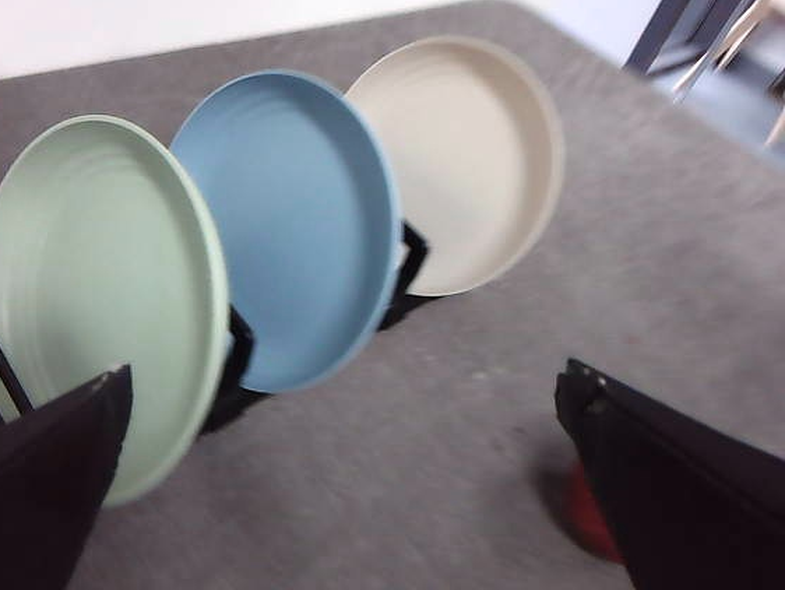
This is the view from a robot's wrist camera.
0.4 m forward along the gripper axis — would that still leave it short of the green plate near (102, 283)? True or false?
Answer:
false
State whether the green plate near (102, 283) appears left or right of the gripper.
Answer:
left
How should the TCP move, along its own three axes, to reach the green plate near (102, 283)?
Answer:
left: 0.142 m, down: 0.072 m, forward: 0.223 m
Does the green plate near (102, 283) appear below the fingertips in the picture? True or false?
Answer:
false
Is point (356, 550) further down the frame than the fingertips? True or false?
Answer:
true
